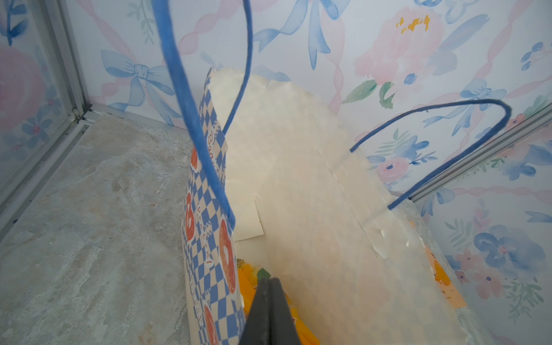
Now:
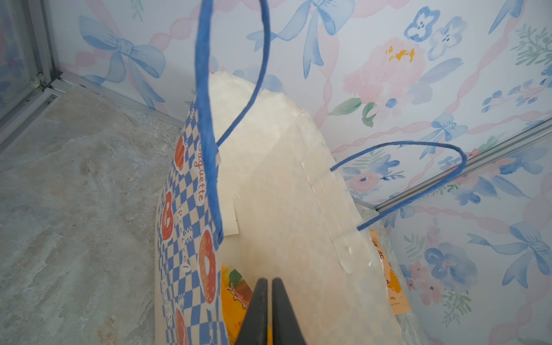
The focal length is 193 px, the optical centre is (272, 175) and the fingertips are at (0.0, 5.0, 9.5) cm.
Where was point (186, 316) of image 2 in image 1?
[213, 310]
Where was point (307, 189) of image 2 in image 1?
[328, 177]
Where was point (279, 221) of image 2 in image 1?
[302, 215]
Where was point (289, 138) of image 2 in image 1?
[303, 128]
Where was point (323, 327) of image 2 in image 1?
[363, 321]
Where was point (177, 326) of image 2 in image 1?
[207, 323]
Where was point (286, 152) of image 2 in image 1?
[302, 143]
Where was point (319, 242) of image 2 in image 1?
[347, 230]
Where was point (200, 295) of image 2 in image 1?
[224, 287]
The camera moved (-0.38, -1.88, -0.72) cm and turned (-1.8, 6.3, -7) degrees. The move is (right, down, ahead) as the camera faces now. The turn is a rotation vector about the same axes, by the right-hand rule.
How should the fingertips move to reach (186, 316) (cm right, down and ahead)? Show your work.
Same point in image 1: (213, 310)
Lens distortion: small
With the camera's turn undone = (213, 310) rotated by (1.8, -6.3, 7) degrees = (174, 297)
Shift in y = 297 - 316 = -19 px
Pixels from centre = 297 - 175 = 122 px
Depth = (focal length * move down - pixels from centre * move ahead) / shift = (193 * (-1.88) - 122 * (-0.72)) / (-19) = (-362.84 - (-87.84)) / (-19) = -275 / (-19) = 14.5 cm
Right of the camera ~ -6.5 cm
Down from the camera ~ 9.9 cm
Offset = (right, down, depth) - fingertips = (-6.5, 9.9, 14.5) - (0.0, 5.0, 9.5) = (-6.5, 4.9, 5.0) cm
Is that point where the fingertips would close? no
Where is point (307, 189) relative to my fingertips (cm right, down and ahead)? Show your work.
Same point in image 1: (328, 177)
Lens distortion: small, but non-square pixels can throw off triangulation
Estimated depth ~ 28.2 cm
Right of the camera = (x - centre x) * depth / focal length = (307 - 272) * 28.2 / 193 = 5.1 cm
Down from the camera = (y - centre y) * depth / focal length = (189 - 175) * 28.2 / 193 = 2.0 cm
Offset = (right, down, depth) - fingertips = (5.1, 2.0, 28.2) - (0.0, 5.0, 9.5) = (5.1, -3.0, 18.7) cm
Is that point where the fingertips would close? no
